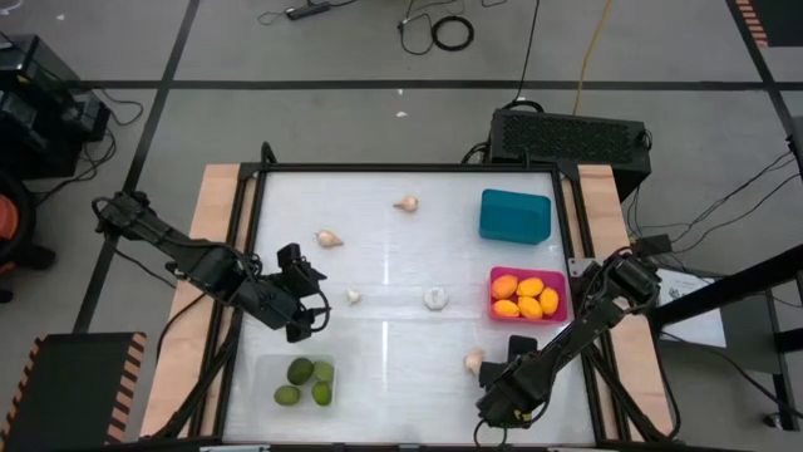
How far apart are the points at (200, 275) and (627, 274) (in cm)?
67.3
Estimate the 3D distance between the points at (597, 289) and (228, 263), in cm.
59.6
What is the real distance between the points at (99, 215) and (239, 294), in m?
0.315
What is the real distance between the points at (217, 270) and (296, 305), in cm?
17.4
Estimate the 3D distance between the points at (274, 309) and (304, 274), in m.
0.096
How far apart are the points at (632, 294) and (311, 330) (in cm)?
54.7
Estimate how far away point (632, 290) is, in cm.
65.0
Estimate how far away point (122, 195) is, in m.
0.714
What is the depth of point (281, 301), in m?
0.615
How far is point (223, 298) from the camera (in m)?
0.615
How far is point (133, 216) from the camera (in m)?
0.645
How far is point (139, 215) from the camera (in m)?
0.646
